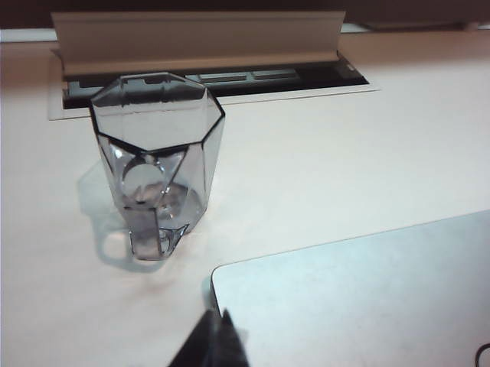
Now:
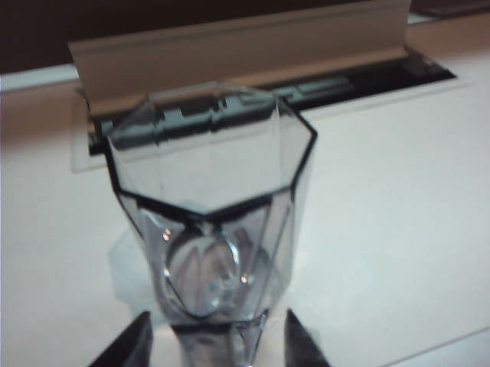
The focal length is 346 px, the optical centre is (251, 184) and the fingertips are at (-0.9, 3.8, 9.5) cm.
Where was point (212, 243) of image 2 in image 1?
[151, 168]
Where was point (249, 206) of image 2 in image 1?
[175, 149]
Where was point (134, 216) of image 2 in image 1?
[105, 149]
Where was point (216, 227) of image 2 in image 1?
[154, 159]
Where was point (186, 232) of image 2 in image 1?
[136, 159]
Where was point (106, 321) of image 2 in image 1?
[73, 226]
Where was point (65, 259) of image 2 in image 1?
[43, 184]
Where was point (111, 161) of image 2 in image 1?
[93, 113]
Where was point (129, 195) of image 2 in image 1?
[104, 135]
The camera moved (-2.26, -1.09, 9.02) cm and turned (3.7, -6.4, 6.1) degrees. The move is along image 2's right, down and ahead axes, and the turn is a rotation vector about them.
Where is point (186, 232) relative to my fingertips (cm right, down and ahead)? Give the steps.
Match in image 1: (136, 159)
Lens distortion: small
Corrected for the turn = (136, 159) rotated by (-3.7, 6.4, -6.1) degrees = (177, 192)
Shift in y = 192 - 232 = -40 px
Pixels from centre = 192 - 184 = 8 px
Depth = (focal length × move down - pixels from centre × move ahead) / shift = (346 × (-1.09) - 8 × 9.02) / (-40) = (-377.14 - 72.16) / (-40) = -449.3 / (-40) = 11.2 cm
Right of the camera = (x - centre x) × depth / focal length = (186 - 251) × 11.2 / 346 = -2.1 cm
Down from the camera = (y - centre y) × depth / focal length = (232 - 184) × 11.2 / 346 = 1.6 cm
Offset = (right, down, depth) - fingertips = (-2.1, 1.6, 11.2) - (-0.9, 3.8, 9.5) = (-1.2, -2.2, 1.7) cm
Would the fingertips close on that exact spot? no
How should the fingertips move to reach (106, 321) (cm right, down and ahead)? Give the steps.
Match in image 1: (73, 226)
Lens distortion: small
Corrected for the turn = (73, 226) rotated by (-3.7, 6.4, -6.1) degrees = (124, 262)
Shift in y = 262 - 321 = -59 px
Pixels from centre = 262 - 184 = 78 px
Depth = (focal length × move down - pixels from centre × move ahead) / shift = (346 × (-1.09) - 78 × 9.02) / (-59) = (-377.14 - 703.56) / (-59) = -1080.7 / (-59) = 18.3 cm
Right of the camera = (x - centre x) × depth / focal length = (106 - 251) × 18.3 / 346 = -7.7 cm
Down from the camera = (y - centre y) × depth / focal length = (321 - 184) × 18.3 / 346 = 7.2 cm
Offset = (right, down, depth) - fingertips = (-7.7, 7.2, 18.3) - (-0.9, 3.8, 9.5) = (-6.8, 3.4, 8.8) cm
Would the fingertips close on that exact spot? no
